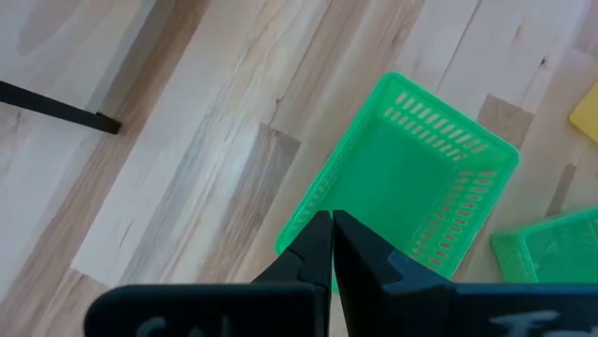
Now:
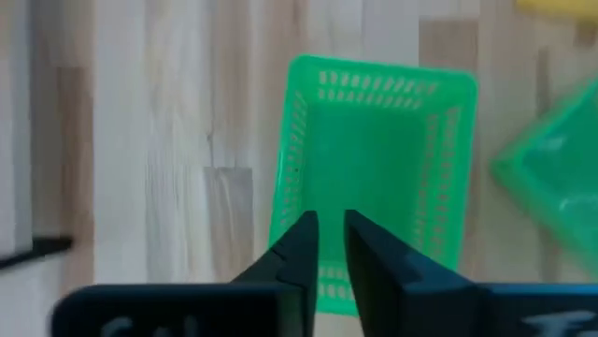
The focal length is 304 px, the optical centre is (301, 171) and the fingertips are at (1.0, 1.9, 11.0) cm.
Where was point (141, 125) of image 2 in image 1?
[227, 64]
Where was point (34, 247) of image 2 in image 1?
[95, 115]
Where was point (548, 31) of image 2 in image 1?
[583, 155]
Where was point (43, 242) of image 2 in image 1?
[100, 116]
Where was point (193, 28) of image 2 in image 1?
[309, 10]
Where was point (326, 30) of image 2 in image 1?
[413, 64]
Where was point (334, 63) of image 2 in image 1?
[419, 90]
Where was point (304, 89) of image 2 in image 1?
[379, 101]
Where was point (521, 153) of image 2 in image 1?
[527, 232]
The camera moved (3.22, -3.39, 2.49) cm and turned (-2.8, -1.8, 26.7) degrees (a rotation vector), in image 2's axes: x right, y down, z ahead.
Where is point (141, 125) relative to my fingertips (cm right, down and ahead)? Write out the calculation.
In image 1: (227, 64)
Lens distortion: small
With the camera's turn undone = (227, 64) rotated by (2.8, 1.8, -26.7) degrees = (192, 92)
Shift in x = 192 - 141 = 51 px
Pixels from centre = 192 - 301 = -109 px
Depth = (focal length * move right - pixels from centre * move ahead) / shift = (304 * 3.22 - (-109) * 2.49) / 51 = (978.88 - (-271.41)) / 51 = 1250.29 / 51 = 24.5 cm
Right of the camera ~ -13.1 cm
Down from the camera ~ -3.7 cm
From the fingertips = (right, down, depth) - fingertips = (-13.1, -3.7, 24.5) - (1.0, 1.9, 11.0) = (-14.1, -5.6, 13.5) cm
If I closed now, would that point be between the fingertips? no
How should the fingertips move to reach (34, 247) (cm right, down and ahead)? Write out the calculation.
In image 1: (95, 115)
Lens distortion: small
With the camera's turn undone = (95, 115) rotated by (2.8, 1.8, -26.7) degrees = (101, 196)
Shift in x = 101 - 34 = 67 px
Pixels from centre = 101 - 301 = -200 px
Depth = (focal length * move right - pixels from centre * move ahead) / shift = (304 * 3.22 - (-200) * 2.49) / 67 = (978.88 - (-498)) / 67 = 1476.88 / 67 = 22.0 cm
Right of the camera ~ -19.7 cm
Down from the camera ~ 5.6 cm
From the fingertips = (right, down, depth) - fingertips = (-19.7, 5.6, 22.0) - (1.0, 1.9, 11.0) = (-20.7, 3.7, 11.0) cm
If I closed now, would that point be between the fingertips? no
